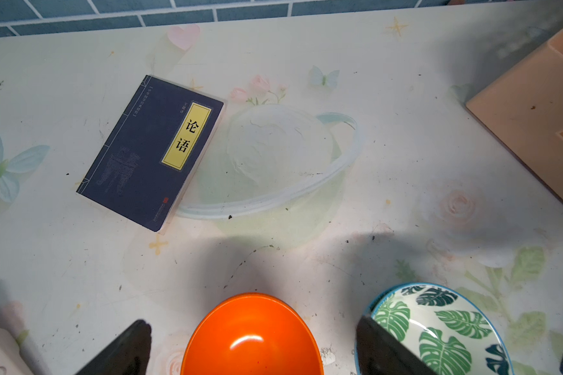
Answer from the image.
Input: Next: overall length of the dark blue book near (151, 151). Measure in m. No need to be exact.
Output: Around 0.18 m.
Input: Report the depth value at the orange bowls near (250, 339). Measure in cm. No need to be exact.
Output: Around 23 cm.
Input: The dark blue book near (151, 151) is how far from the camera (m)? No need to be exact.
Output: Around 0.29 m.
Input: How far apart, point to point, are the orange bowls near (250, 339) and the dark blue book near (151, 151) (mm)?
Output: Around 244 mm.
